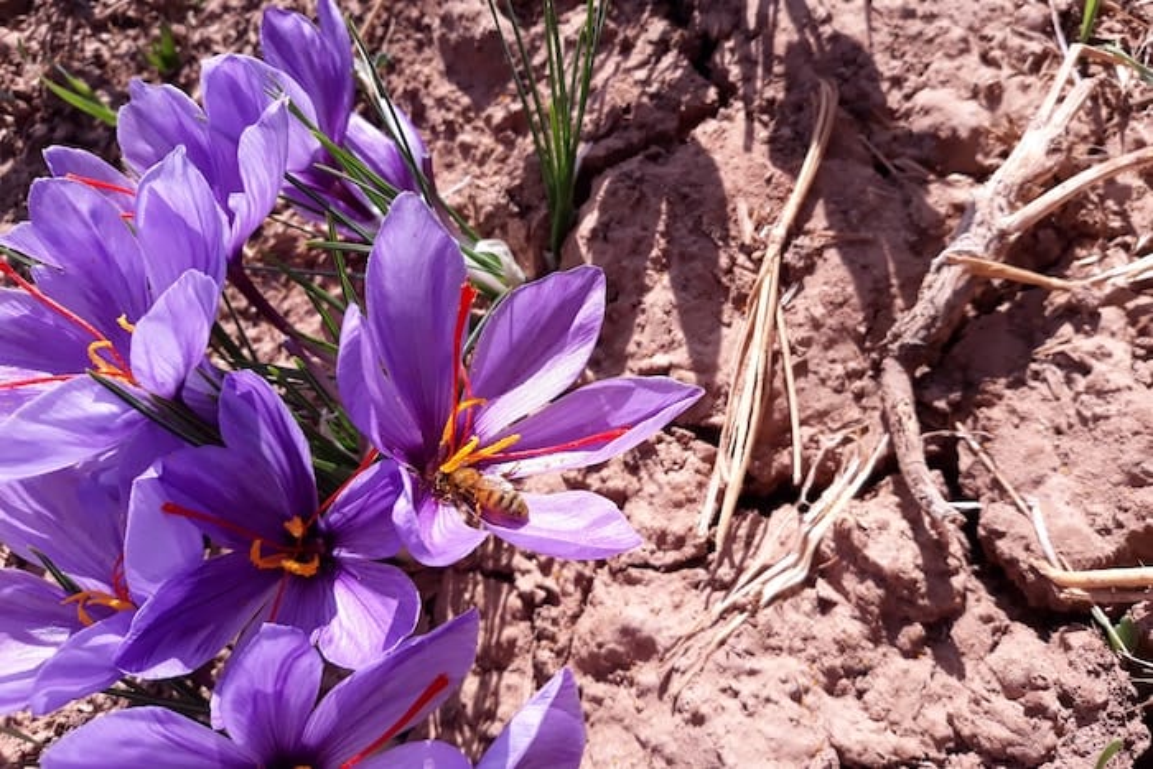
Prompt: Can you tell how far the red saffron stigma at (x=457, y=359) is from the camera? [metres] Number only.
Response: 0.191

Prompt: I need to know if the purple crocus flower at (x=488, y=399) is closer than 0.1 metres to the camera. Return a boolean.
Response: false

Prompt: what's the real distance the spot at (x=849, y=601) to the purple petal at (x=415, y=308)
[metres] Number only.
Response: 0.085

Prompt: Camera-wise, the honeybee at (x=483, y=498) or the dry straw at (x=760, y=349), which is closer?
Response: honeybee

Prompt: Depth estimate for the purple petal at (x=415, y=308), please. [metres] Number only.
Response: 0.185

Prompt: Is the spot at (x=849, y=601) set back farther from the camera than the spot at (x=140, y=549)? Return a boolean.
Response: true

Prompt: Is the spot at (x=1109, y=424) more distant from the camera than 0.1 metres? Return a boolean.
Response: true

Prompt: dist the dry straw at (x=760, y=349) to the red saffron stigma at (x=457, y=359)? [metres] Number only.
Response: 0.064

